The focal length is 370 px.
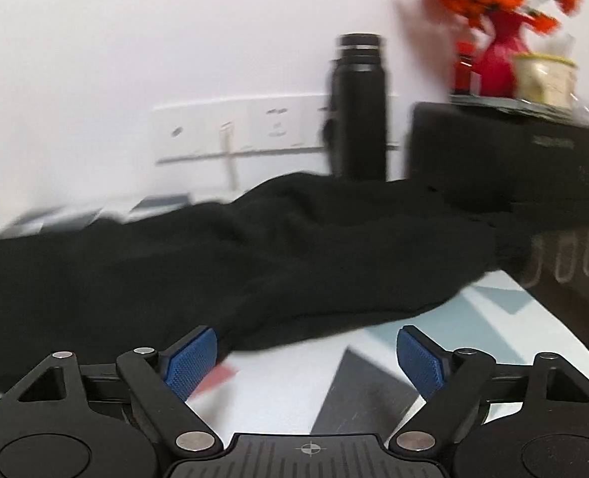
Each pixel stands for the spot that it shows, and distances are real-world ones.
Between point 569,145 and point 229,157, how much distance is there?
0.518m

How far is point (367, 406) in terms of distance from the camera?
19.0 centimetres

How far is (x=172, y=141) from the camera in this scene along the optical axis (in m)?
0.608

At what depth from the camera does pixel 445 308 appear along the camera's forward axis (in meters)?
0.273

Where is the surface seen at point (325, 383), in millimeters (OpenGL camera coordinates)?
(18, -85, -209)

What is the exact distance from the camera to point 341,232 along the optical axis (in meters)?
0.316

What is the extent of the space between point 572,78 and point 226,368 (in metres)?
0.521

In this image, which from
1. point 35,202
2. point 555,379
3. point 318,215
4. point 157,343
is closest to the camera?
point 555,379

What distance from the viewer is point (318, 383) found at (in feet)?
0.692

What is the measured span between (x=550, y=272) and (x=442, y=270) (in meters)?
0.268

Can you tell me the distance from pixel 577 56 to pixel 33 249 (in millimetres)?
1026

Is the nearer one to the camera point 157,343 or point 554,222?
point 157,343

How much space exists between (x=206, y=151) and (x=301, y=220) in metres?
0.343

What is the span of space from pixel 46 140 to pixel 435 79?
73.5cm

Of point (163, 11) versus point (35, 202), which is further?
point (35, 202)

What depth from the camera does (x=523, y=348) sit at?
214 mm

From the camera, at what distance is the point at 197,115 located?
0.596 metres

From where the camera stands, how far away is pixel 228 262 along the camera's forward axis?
312mm

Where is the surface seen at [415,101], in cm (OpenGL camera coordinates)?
(21.6, 24.8, -61.6)

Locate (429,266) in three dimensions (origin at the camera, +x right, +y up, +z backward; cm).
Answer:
(10.8, -2.2, -28.6)

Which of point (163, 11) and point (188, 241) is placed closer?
point (188, 241)

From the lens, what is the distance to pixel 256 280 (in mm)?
279

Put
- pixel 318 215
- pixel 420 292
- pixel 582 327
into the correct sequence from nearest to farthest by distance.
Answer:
pixel 420 292
pixel 318 215
pixel 582 327
